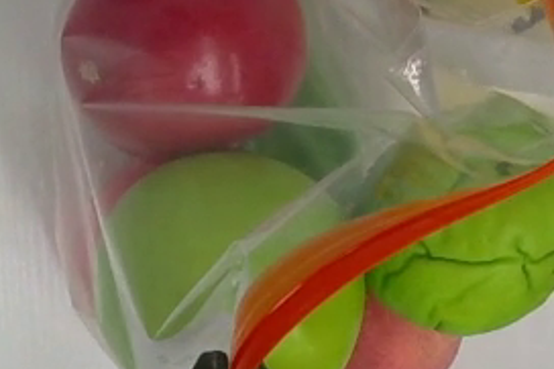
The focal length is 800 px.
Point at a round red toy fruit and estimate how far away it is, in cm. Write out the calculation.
Location: (188, 19)
Edges: (61, 58), (301, 10)
Size in pixels = √((301 - 61)² + (58 - 10)²) = 245 px
Actual size ≈ 7.3 cm
Distance = focal length × actual size / size in pixels = 800 × 7.3 / 245 = 23.8 cm
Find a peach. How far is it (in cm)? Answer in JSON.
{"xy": [400, 357], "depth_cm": 27.4}
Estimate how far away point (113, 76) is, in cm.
22.9
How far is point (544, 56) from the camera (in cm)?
26.5
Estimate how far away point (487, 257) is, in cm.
22.2
